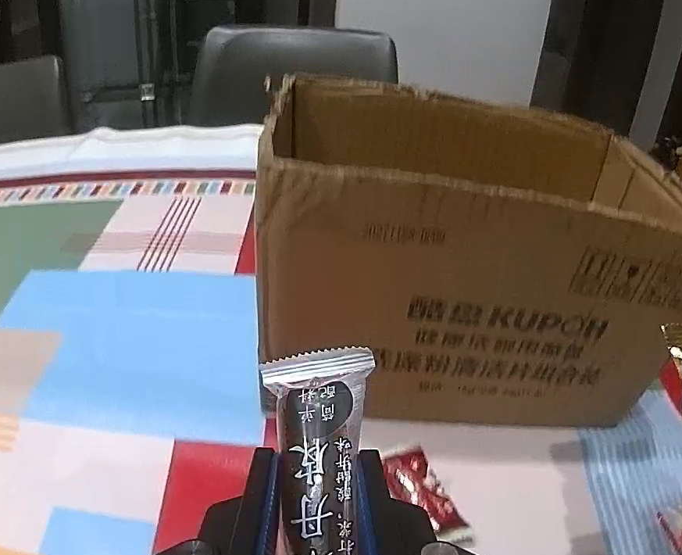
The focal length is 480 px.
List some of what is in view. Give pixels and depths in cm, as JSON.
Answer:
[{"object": "long dark snack bar", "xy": [322, 514], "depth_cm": 10.1}]

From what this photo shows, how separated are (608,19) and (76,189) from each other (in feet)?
10.809

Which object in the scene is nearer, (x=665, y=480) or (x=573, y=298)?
(x=573, y=298)

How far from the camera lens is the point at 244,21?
1.255 meters

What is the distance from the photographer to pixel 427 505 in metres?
0.207

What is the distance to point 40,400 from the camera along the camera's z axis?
0.248m

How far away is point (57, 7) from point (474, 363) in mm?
1629

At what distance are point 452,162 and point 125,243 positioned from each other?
0.276 meters

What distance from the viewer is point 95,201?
17.73 inches

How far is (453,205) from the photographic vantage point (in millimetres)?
176

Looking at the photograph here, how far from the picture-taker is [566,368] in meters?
0.229

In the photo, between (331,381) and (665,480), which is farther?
(665,480)

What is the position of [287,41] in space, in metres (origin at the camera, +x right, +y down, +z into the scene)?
(-0.093, -0.441, 0.812)

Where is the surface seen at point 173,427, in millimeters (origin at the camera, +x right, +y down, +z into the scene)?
(-93, 82, 246)

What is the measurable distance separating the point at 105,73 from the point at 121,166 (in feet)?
3.646

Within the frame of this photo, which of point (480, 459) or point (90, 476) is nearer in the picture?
point (90, 476)

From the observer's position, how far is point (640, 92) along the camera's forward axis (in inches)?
86.35

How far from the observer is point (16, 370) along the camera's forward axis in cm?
26.4
